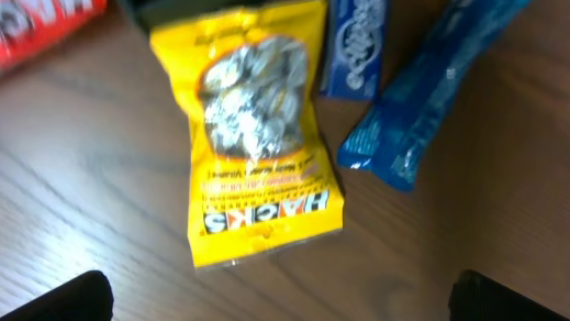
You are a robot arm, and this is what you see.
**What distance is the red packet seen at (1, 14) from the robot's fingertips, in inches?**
It measures 8.5 inches.

